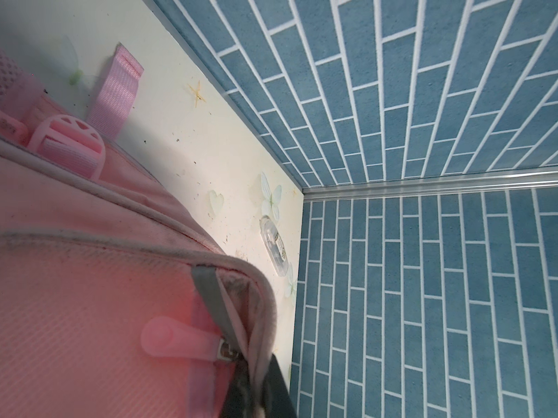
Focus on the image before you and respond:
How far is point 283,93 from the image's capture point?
1.337 feet

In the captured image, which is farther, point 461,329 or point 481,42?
point 461,329

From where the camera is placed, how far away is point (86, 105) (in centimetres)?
19.1

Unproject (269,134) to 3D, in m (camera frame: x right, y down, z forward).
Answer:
(-0.025, -0.146, 0.519)

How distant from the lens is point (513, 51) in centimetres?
33.1

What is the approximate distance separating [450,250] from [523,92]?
1.114 ft

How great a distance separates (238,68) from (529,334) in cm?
73.0

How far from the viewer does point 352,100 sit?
1.362 ft

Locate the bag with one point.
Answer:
(55, 289)

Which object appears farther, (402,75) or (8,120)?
(402,75)

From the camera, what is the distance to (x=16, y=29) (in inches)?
6.12

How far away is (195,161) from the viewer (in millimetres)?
309

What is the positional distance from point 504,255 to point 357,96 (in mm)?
485

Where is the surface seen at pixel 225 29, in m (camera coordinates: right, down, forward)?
(-0.072, -0.214, 0.313)

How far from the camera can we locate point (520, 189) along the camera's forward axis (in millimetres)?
597

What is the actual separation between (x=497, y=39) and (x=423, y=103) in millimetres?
102

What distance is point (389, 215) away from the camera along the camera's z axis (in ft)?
2.247

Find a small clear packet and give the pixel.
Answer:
[274,249]

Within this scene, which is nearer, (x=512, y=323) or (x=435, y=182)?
(x=512, y=323)
